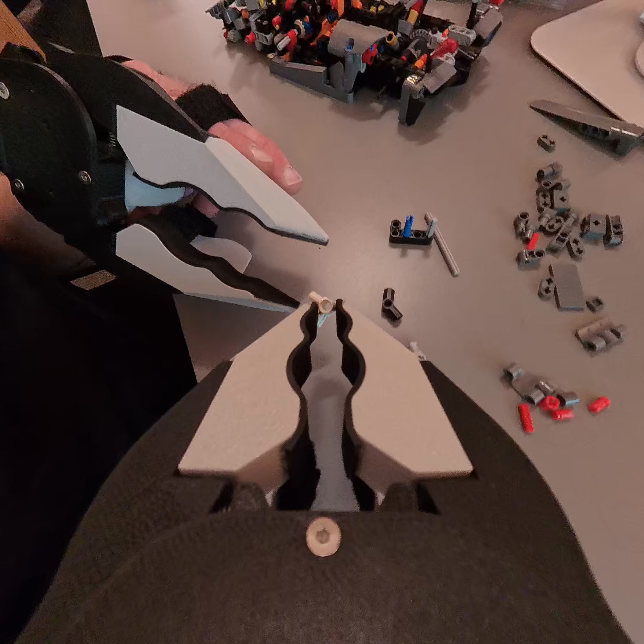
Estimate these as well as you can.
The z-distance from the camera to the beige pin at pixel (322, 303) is 142 millimeters.
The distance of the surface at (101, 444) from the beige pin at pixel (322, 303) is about 182 millimeters.
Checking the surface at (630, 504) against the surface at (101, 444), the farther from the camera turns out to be the surface at (101, 444).
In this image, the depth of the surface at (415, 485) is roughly 60 millimeters.
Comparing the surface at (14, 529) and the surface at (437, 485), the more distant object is the surface at (14, 529).
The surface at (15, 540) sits 145 millimeters from the camera.
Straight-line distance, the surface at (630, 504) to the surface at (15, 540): 314 millimeters.
